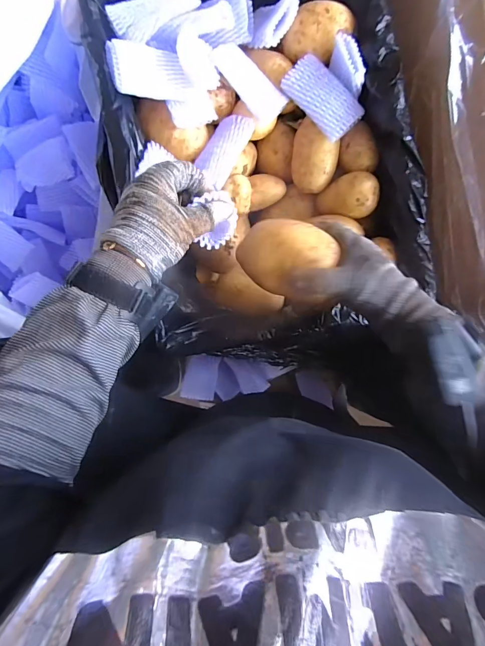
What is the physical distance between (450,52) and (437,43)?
0.97 inches

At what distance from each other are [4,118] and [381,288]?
64.6 centimetres

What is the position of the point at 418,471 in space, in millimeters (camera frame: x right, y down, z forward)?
(115, 97, 237)

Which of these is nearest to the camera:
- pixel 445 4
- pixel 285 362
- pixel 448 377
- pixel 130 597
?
pixel 130 597

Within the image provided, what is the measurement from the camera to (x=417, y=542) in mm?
189

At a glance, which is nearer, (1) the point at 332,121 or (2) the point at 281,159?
(1) the point at 332,121

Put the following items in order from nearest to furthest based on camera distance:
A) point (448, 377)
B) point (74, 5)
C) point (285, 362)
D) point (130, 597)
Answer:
point (130, 597)
point (448, 377)
point (74, 5)
point (285, 362)

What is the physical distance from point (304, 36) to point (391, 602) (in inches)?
22.06

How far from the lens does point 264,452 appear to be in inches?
9.28

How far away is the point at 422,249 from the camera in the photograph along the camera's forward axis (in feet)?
1.434

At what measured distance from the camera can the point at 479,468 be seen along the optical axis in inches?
11.16

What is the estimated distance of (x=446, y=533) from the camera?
0.197 m

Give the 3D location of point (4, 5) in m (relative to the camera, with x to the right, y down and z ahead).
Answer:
(-0.319, -0.424, 0.483)

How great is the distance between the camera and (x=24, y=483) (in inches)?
9.44

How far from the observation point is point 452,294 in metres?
0.451

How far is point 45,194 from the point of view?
1.936 ft

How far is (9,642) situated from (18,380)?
0.174 metres

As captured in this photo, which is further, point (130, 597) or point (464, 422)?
point (464, 422)

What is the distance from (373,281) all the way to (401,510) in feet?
0.651

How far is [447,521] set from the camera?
0.203m

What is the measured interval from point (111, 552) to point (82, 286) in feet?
0.658

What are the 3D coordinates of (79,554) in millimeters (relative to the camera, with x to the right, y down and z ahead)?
(-78, 111, 173)

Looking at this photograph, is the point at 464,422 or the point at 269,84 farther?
the point at 269,84
